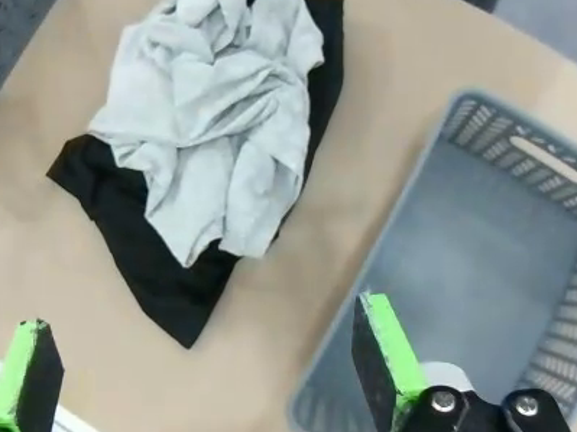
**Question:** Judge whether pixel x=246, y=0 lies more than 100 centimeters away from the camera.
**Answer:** no

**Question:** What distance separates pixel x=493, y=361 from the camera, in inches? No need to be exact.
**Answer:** 19 inches

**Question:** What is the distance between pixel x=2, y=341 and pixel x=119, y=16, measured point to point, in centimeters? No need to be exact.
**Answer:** 40 centimeters

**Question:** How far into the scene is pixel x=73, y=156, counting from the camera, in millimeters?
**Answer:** 506 millimeters

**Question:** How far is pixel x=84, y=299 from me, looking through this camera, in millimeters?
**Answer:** 522 millimeters

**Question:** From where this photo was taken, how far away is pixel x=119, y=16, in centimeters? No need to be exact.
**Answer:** 55 centimeters

